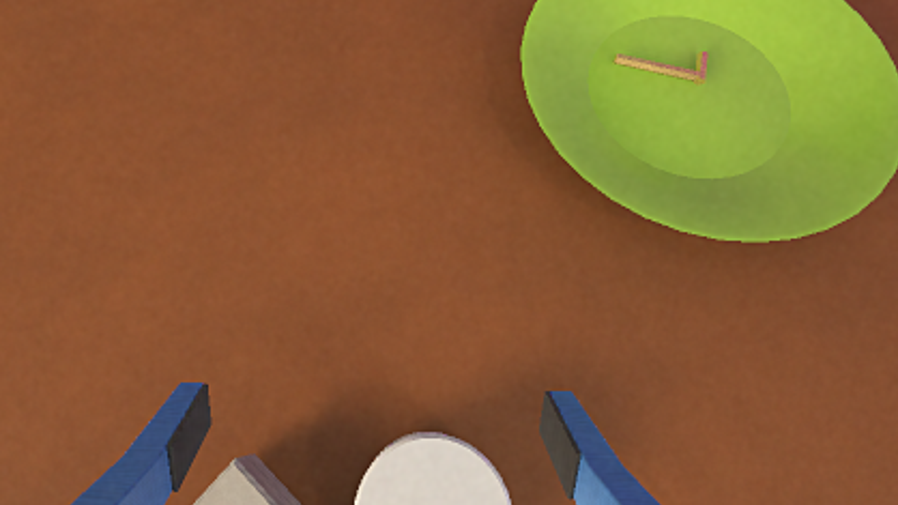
Q: How far do I shift left or right to line up with the plate @ x=757, y=110?
A: right by 19.6 cm
Q: Would you say the hex key @ x=667, y=69 is left or right of the gripper?
A: right
Q: How distant is the spot at x=785, y=271 from the gripper fingertips?
A: 20.9 cm
Q: From the tips of the fingers, how far forward along the approach axis is the plate @ x=757, y=110?
A: 14.1 cm
Q: How far forward along the gripper's pointing direction does the hex key @ x=667, y=69 sit relative to the gripper's fingertips?
A: 15.4 cm
